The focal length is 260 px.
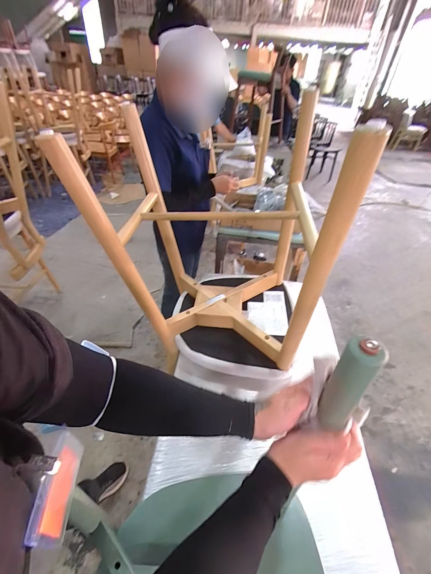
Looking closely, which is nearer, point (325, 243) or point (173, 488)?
point (325, 243)

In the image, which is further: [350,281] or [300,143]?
[350,281]

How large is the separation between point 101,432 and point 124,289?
1.012 metres

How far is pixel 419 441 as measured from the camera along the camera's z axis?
1.311 meters

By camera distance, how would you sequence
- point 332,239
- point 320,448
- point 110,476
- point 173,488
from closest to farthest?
point 320,448 → point 332,239 → point 173,488 → point 110,476

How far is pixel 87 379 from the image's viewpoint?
336 millimetres

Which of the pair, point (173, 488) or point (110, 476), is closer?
point (173, 488)

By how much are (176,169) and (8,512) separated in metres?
1.067

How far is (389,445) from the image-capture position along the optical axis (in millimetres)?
1295

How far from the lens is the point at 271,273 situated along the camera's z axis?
3.057ft

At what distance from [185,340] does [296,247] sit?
0.644 meters

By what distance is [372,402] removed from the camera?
144.5 cm

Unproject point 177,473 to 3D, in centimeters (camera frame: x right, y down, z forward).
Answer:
(-8.6, 42.4, 58.8)

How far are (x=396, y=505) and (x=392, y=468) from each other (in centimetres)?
14.6

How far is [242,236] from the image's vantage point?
3.758ft

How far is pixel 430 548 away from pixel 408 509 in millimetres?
121

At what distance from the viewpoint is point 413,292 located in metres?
2.154

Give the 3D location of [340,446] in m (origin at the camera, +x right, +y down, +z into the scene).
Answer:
(0.157, 0.201, 0.326)

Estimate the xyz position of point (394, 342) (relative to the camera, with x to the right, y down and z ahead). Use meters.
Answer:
(1.244, 0.390, 1.804)

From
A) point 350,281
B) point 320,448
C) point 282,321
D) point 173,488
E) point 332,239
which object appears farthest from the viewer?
point 350,281

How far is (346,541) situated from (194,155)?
1.174 m

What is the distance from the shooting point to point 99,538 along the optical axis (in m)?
0.455

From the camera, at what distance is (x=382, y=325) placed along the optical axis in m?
1.922
